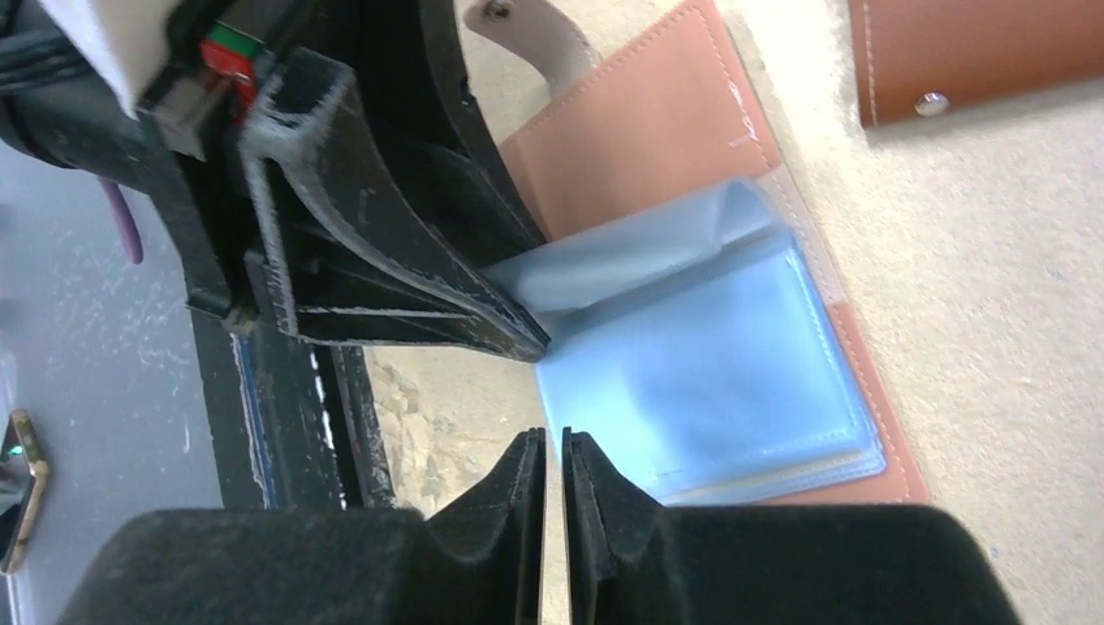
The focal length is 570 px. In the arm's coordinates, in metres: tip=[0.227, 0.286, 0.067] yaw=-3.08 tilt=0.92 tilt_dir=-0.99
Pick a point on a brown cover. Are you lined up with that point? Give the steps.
Brown cover: at (975, 51)
Spot straight below the gripper: (629, 431)
Gap right in the picture: about 0.095 m
Gap up in the picture: about 0.096 m
Picture right, in the arm's axes = (cos(yaw), sin(yaw)) = (cos(-3.08), sin(-3.08)) = (-0.998, -0.062)
Picture up, in the arm's axes = (-sin(yaw), cos(yaw)) = (0.062, -0.998)
Move = gap right * picture right + gap up * picture up = 0.095 * (-0.998, -0.062) + 0.096 * (0.062, -0.998) = (-0.089, -0.102) m
New position = tip + move = (0.227, 0.286) + (-0.089, -0.102) = (0.138, 0.184) m
Length of the move = sqrt((-0.089)^2 + (-0.102)^2) = 0.135 m
Lined up (within 0.02 m)? 0.135 >= 0.02, so no
